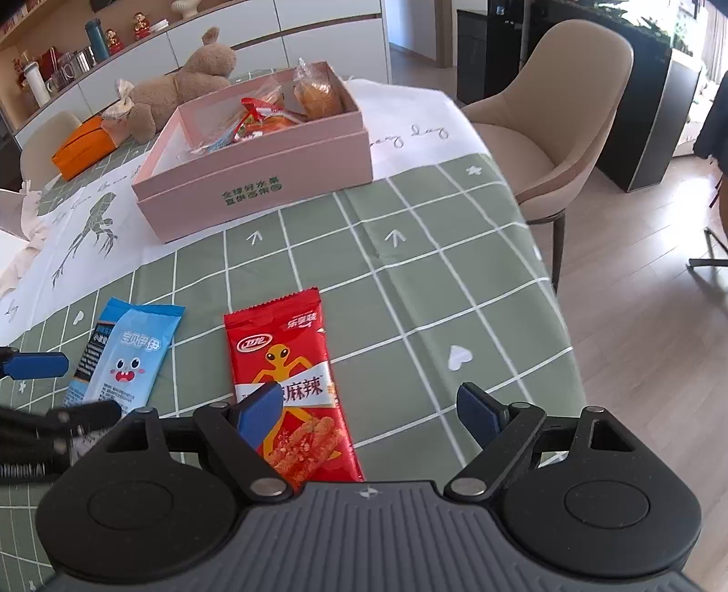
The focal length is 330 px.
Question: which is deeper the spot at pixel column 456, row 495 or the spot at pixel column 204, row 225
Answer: the spot at pixel column 204, row 225

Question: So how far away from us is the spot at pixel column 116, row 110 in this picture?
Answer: approx. 0.376 m

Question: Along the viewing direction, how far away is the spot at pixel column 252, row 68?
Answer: approx. 1.049 m

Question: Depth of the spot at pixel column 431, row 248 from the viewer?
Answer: approx. 0.230 m

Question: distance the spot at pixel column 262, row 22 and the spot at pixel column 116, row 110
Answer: approx. 0.924 m

